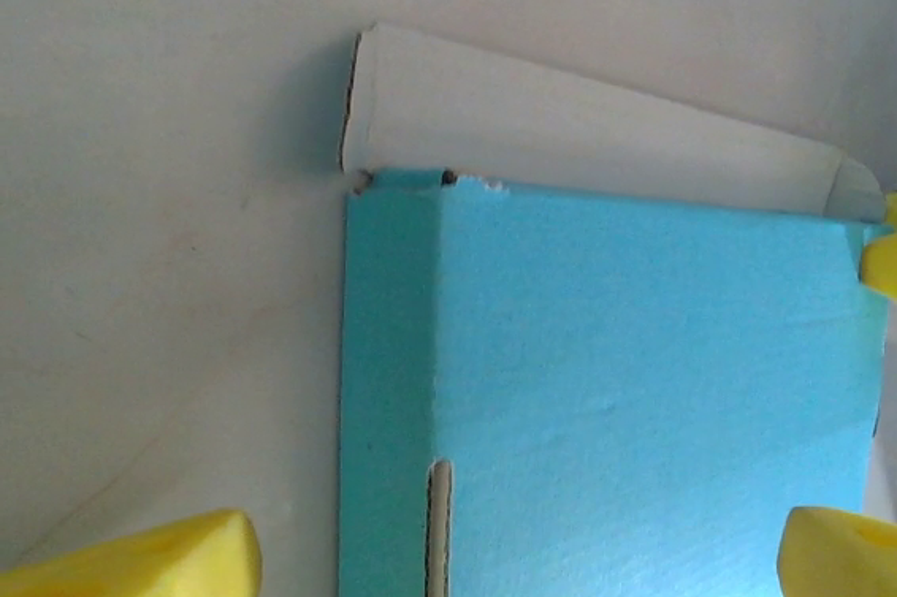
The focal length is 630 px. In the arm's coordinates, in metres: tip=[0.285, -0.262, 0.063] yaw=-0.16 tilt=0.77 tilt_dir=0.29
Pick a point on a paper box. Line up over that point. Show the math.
Paper box: pixel (634, 437)
Where the gripper would land: (455, 506)
Offset right in the picture ≈ 0.048 m
Offset up in the picture ≈ 0.001 m
Picture right, in the arm's axes = (cos(yaw), sin(yaw)) = (cos(-0.16), sin(-0.16)) = (0.987, -0.159)
Picture up, in the arm's axes = (-sin(yaw), cos(yaw)) = (0.159, 0.987)
Move = offset right × picture right + offset up × picture up = 0.048 × (0.987, -0.159) + 0.001 × (0.159, 0.987) = (0.048, -0.007) m
New position = tip + move = (0.285, -0.262) + (0.048, -0.007) = (0.333, -0.269) m
Length of the move = √(0.048² + (-0.007)²) = 0.049 m
Lined up already (within 0.02 m)? 0.049 ≥ 0.02, so no
